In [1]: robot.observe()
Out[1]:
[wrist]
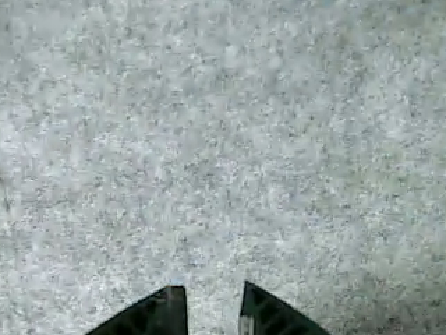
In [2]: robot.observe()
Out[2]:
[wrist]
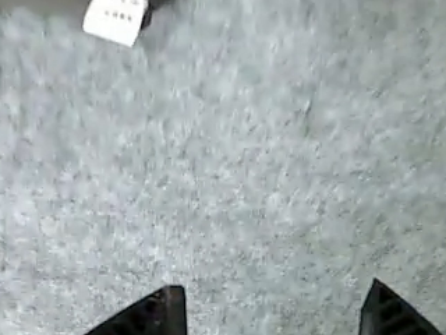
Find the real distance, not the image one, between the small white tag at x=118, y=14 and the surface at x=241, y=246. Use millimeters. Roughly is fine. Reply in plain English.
91 millimeters
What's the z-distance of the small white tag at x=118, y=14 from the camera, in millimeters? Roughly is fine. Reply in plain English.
About 153 millimeters.
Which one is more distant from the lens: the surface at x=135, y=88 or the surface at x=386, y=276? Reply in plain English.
Looks like the surface at x=386, y=276.
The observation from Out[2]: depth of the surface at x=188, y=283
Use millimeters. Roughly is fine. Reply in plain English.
About 218 millimeters.
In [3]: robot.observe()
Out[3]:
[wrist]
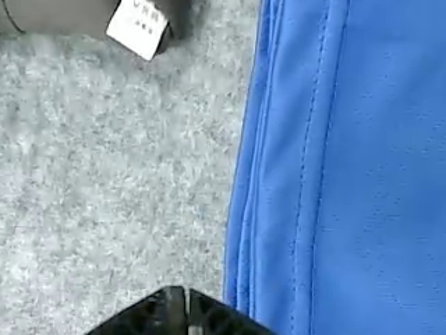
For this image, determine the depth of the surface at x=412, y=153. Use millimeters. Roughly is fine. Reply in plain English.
Close to 183 millimeters.
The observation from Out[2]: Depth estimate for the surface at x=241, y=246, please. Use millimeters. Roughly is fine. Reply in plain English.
About 210 millimeters from the camera.
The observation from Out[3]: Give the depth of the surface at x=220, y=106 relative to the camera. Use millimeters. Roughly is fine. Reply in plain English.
187 millimeters.
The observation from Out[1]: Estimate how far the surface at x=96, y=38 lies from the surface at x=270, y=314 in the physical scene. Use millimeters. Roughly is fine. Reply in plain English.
Close to 118 millimeters.
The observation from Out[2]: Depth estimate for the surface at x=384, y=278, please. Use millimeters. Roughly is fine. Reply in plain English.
About 216 millimeters.
